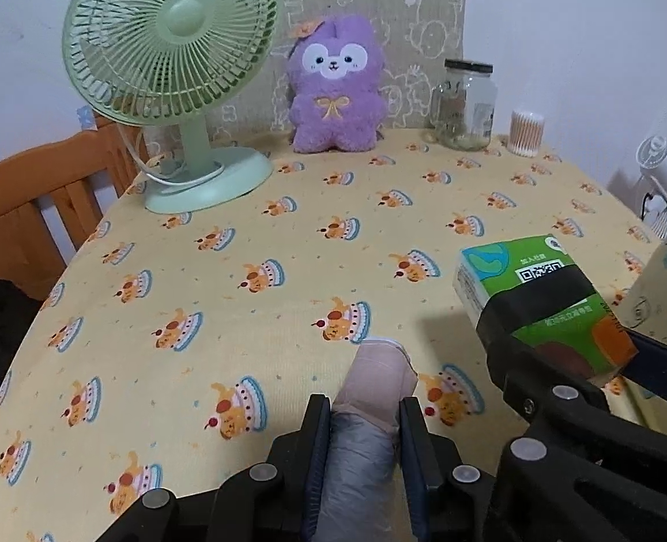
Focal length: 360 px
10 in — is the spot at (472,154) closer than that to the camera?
no
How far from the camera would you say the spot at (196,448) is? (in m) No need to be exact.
0.16 m
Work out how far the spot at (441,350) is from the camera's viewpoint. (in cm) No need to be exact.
20 cm
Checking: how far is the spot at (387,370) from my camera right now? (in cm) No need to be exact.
12 cm
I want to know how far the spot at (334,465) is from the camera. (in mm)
91 mm
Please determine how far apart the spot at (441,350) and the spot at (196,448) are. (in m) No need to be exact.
0.15 m
